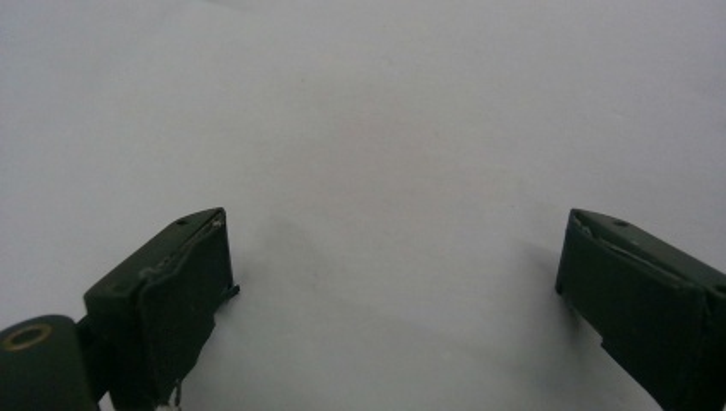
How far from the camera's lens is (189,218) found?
82 mm

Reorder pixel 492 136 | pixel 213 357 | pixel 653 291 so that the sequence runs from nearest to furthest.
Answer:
1. pixel 653 291
2. pixel 213 357
3. pixel 492 136

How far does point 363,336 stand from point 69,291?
81 millimetres

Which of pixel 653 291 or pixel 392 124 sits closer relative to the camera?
pixel 653 291

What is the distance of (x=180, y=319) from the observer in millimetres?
67

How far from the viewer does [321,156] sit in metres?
0.122

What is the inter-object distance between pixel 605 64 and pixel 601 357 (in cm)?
11.0

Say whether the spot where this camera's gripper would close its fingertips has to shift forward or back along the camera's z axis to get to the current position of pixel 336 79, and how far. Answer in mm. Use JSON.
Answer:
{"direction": "forward", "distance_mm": 25}

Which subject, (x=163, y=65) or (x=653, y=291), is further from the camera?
(x=163, y=65)

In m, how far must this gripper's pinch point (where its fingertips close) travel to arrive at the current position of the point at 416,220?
0.008

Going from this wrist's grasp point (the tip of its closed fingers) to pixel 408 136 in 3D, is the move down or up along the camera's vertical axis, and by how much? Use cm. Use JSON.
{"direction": "up", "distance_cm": 3.0}

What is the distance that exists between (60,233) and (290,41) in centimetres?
10.1

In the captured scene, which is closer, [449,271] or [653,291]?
[653,291]

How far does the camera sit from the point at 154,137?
0.407 ft

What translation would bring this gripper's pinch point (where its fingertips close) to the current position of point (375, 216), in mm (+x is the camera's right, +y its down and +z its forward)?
(-5, -3, 0)

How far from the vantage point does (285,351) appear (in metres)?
0.096

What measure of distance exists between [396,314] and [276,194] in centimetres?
5.1

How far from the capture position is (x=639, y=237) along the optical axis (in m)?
0.072

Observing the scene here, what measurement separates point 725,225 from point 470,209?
7.8 centimetres

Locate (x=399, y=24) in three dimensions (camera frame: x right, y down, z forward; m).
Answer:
(0.015, -0.074, 0.152)

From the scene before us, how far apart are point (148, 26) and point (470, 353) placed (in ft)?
0.550

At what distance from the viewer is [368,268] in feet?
0.347

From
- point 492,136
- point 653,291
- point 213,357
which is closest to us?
point 653,291

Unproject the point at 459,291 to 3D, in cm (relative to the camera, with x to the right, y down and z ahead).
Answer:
(2.7, 2.4, 10.3)

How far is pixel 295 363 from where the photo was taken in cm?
9.5

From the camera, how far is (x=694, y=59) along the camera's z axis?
0.145 metres

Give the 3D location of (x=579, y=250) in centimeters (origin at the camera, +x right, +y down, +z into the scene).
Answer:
(4.7, 1.0, 8.0)
